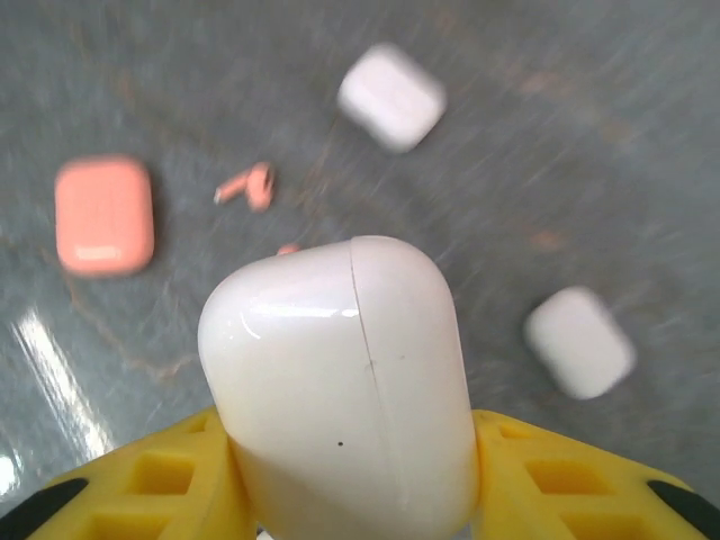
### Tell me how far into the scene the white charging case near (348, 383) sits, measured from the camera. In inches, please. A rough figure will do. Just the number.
3

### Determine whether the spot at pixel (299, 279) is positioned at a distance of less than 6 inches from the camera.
Yes.

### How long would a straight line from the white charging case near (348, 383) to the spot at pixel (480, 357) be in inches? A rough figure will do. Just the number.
8

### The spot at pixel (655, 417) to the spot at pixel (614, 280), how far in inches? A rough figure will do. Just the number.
3

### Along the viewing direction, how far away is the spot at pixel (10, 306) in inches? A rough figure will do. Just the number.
9

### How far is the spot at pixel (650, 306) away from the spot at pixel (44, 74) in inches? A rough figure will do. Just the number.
15

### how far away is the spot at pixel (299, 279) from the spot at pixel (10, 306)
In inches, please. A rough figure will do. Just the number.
9

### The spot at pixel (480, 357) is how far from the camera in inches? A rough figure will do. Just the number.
10

